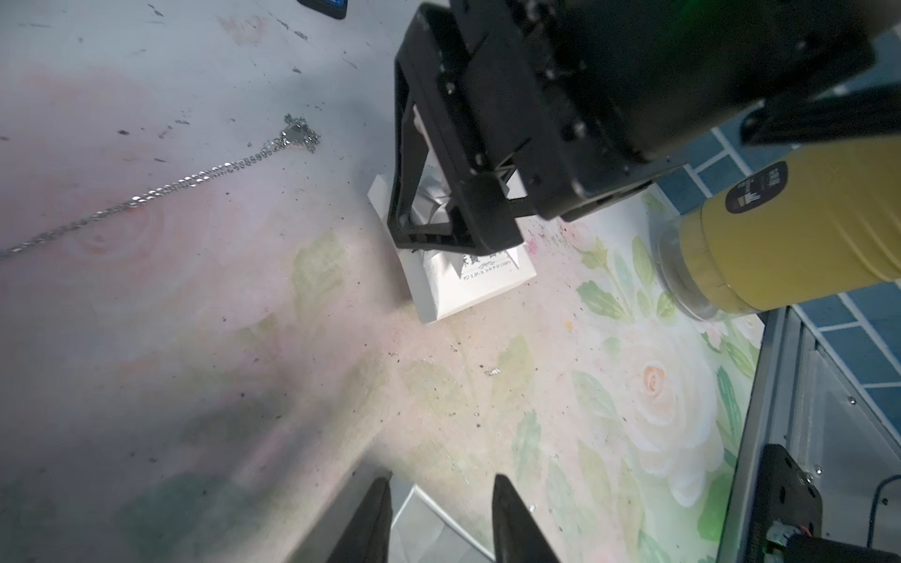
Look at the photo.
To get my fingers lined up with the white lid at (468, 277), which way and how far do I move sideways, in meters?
0.015 m to the right.
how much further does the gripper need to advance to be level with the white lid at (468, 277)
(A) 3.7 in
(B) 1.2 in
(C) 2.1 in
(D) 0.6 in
A
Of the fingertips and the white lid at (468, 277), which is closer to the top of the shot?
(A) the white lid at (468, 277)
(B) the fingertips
A
